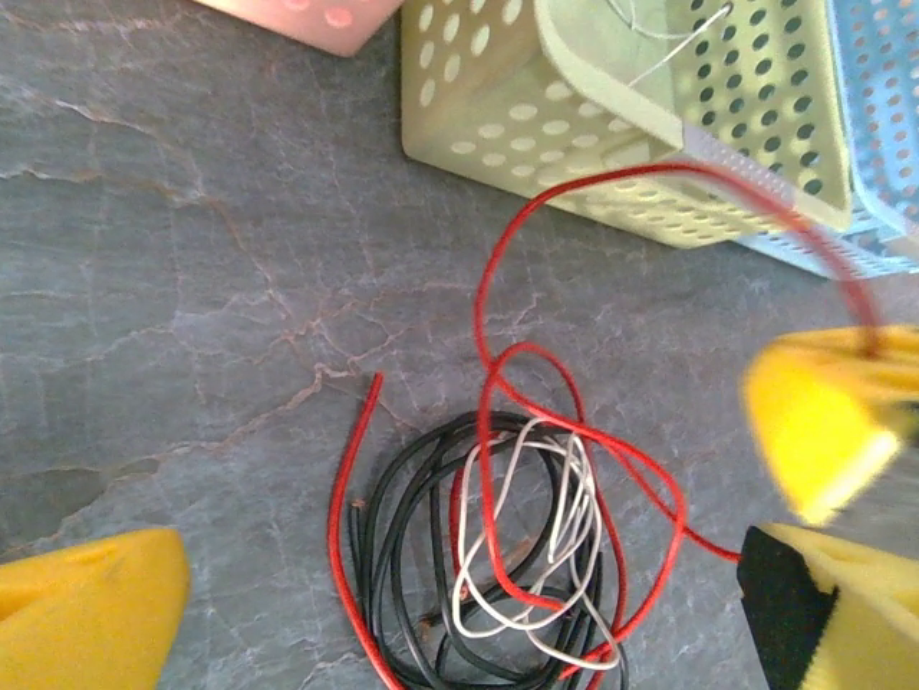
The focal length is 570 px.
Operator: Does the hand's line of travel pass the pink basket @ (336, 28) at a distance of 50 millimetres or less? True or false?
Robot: False.
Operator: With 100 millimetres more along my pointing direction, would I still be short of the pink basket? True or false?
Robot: True.
